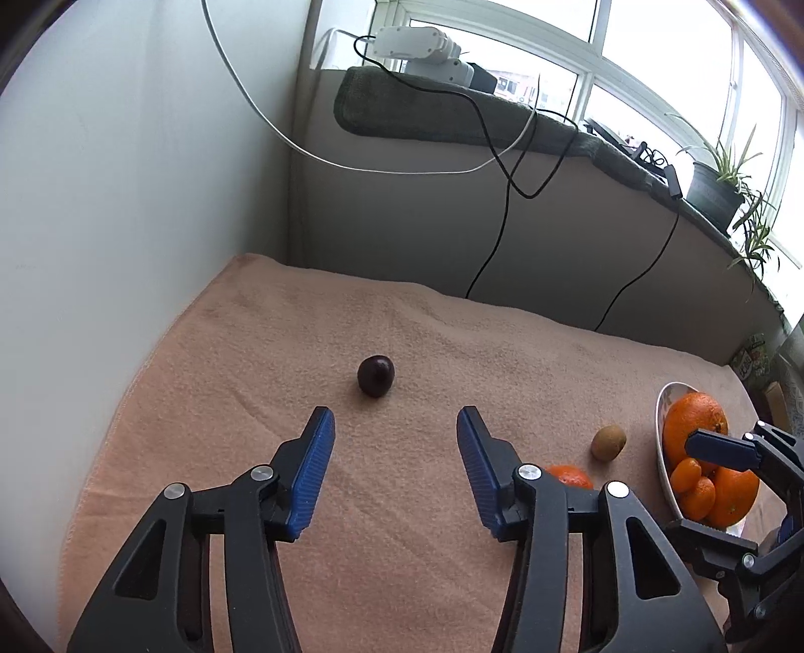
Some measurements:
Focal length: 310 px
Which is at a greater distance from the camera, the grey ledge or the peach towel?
It would be the grey ledge.

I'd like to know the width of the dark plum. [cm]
About 2.3 cm, judging by the image.

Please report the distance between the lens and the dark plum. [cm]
The dark plum sits about 17.8 cm away.

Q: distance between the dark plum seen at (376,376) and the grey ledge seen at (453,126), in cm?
Roughly 28.9 cm in a straight line.

